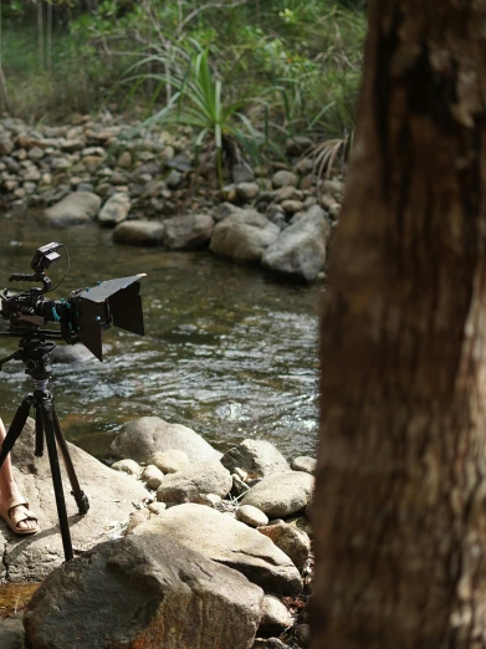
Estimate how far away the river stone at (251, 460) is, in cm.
434.0
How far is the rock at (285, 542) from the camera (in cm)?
345.1
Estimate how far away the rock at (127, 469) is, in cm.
428.5
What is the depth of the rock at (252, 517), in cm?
367.4
